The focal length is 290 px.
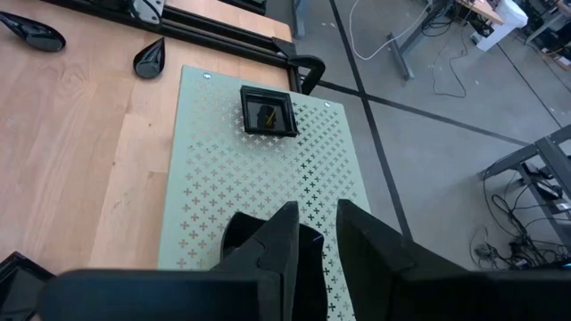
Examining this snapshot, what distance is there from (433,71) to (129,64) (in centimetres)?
327.1

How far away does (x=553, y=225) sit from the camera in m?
2.032

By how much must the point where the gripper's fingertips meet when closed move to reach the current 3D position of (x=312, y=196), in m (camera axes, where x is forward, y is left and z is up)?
(0.217, -0.019, -0.019)

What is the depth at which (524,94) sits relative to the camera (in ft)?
12.723

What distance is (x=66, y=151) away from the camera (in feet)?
1.269

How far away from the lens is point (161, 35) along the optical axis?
0.567 metres

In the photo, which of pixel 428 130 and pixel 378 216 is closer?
pixel 378 216

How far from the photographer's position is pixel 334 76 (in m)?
2.281

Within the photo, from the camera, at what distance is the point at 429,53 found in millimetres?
3281

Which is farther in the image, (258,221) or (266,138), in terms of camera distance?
(266,138)

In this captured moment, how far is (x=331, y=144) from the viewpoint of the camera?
38.1 centimetres

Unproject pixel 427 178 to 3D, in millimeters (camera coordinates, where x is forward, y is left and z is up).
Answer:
(2091, -1028, -115)

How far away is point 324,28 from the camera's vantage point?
263.2cm

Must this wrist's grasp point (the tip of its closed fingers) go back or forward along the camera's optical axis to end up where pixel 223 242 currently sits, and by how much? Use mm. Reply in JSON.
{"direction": "forward", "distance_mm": 110}

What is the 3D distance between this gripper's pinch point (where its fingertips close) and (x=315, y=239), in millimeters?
154

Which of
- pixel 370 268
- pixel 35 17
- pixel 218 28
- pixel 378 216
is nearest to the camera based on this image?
pixel 370 268

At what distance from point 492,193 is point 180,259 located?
9.012 ft

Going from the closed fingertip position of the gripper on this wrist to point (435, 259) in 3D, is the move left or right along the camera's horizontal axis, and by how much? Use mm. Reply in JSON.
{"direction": "right", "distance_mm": 22}

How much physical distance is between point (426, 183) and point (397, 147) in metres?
0.326

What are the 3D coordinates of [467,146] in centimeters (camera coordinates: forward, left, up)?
(255.7, -161.9, 14.5)

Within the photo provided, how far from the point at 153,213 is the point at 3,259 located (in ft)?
0.497

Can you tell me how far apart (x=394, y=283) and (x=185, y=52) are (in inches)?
24.01

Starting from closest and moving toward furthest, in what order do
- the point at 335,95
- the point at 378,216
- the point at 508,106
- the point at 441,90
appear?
the point at 378,216 → the point at 335,95 → the point at 441,90 → the point at 508,106

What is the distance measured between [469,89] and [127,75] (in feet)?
11.987

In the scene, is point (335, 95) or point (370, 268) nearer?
point (370, 268)

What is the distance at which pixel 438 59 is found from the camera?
331.7 centimetres

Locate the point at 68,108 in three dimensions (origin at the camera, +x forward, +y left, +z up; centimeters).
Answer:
(41.7, 31.8, 8.0)
